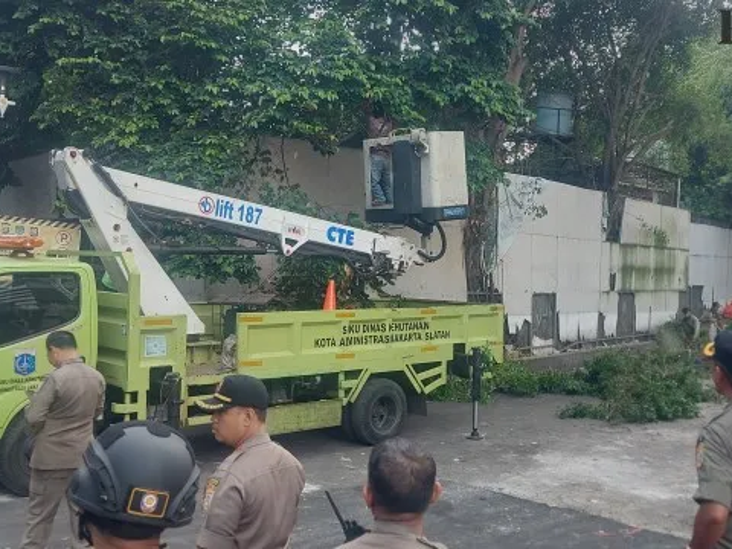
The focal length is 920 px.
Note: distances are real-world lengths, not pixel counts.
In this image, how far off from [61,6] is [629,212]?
14.3 meters

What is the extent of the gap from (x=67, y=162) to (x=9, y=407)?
2441mm

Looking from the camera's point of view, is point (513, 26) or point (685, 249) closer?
point (513, 26)

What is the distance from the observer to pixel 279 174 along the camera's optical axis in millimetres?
15334

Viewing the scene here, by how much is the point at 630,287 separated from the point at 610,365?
300 inches

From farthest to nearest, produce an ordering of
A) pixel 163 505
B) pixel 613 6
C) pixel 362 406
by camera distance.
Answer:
1. pixel 613 6
2. pixel 362 406
3. pixel 163 505

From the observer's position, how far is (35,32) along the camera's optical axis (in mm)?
13257

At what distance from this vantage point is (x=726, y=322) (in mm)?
21458

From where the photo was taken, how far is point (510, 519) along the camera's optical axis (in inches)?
309

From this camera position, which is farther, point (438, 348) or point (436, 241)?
point (436, 241)

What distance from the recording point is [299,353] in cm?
986

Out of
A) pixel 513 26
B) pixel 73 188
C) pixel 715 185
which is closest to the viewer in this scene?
pixel 73 188

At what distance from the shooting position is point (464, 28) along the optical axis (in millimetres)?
14170

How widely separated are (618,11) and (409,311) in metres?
11.0

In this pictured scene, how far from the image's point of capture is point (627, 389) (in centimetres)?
1313

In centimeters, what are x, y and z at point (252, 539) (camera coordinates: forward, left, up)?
(351, 44, -101)

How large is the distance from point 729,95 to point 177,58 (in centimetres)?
2315

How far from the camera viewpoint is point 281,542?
3.60 metres

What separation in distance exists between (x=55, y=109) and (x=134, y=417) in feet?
19.4

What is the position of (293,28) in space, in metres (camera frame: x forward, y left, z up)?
(13.88, 1.10, 3.73)

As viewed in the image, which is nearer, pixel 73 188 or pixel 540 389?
pixel 73 188

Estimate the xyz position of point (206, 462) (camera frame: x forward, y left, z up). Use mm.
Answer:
(9744, 1697, -2005)

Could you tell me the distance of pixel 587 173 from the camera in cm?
2195
